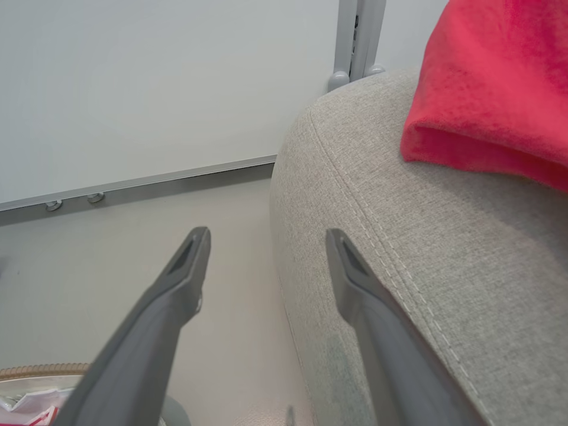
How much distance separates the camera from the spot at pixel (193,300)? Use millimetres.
86 millimetres
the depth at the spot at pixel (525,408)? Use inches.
4.3 inches
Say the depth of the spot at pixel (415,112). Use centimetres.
16.9 centimetres
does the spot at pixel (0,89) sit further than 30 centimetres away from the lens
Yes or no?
yes
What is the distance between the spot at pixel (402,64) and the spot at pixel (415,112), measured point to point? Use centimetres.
47.8 centimetres
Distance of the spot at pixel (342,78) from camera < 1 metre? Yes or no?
yes
